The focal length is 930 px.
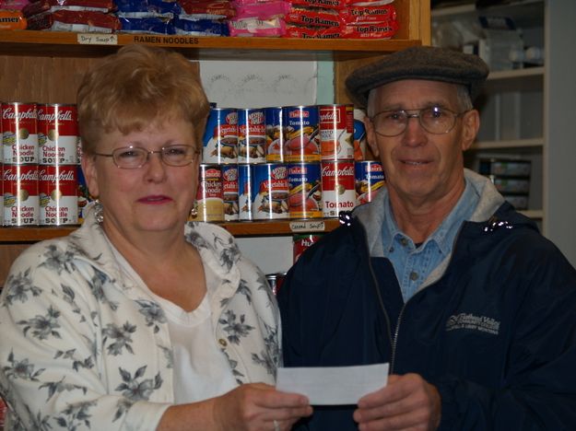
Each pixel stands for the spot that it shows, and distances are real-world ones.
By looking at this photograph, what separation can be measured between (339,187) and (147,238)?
0.94 metres

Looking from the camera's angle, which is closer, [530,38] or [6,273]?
[6,273]

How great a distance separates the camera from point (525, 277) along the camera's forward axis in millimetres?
2205

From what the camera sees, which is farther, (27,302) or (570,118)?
(570,118)

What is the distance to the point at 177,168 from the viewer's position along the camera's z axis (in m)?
2.18

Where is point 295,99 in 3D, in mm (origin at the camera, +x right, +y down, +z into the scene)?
(27, -430, 3451)

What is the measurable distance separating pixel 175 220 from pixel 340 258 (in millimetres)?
515

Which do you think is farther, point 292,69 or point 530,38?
point 530,38

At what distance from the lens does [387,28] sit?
3.10 m

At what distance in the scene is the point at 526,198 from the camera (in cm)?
580

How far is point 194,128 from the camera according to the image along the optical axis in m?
2.24

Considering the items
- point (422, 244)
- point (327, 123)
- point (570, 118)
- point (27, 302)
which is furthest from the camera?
point (570, 118)

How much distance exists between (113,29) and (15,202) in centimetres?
60

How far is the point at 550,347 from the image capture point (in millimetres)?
2139

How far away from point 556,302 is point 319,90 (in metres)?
1.55

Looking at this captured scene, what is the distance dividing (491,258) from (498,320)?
16 centimetres

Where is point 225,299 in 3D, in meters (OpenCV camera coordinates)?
(-0.15, 0.21, 2.27)

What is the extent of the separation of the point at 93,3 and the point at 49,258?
1060mm

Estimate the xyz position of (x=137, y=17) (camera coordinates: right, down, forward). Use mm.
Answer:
(-466, -616, 2879)

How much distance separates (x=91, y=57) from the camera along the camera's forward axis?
10.3 ft

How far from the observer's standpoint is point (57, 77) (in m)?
3.13

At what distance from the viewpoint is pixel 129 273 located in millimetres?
2186

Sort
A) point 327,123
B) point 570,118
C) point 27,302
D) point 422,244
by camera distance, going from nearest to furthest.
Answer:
point 27,302 → point 422,244 → point 327,123 → point 570,118
